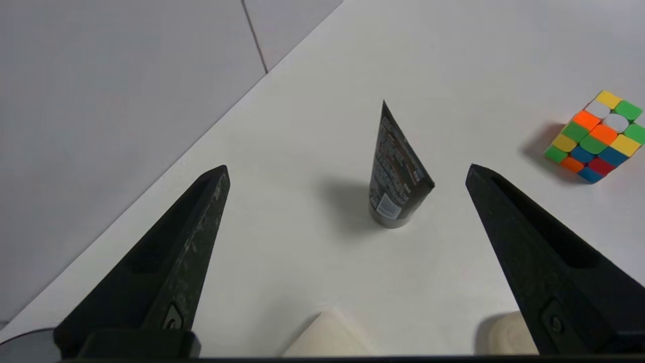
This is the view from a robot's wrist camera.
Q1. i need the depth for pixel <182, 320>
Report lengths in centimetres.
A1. 7.8 cm.

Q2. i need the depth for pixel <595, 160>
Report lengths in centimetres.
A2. 32.3 cm.

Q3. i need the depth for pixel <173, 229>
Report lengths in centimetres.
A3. 8.6 cm.

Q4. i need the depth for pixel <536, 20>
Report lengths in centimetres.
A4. 44.4 cm.

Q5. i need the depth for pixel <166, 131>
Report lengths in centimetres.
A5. 36.9 cm.

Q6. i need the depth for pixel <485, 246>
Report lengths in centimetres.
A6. 32.0 cm.

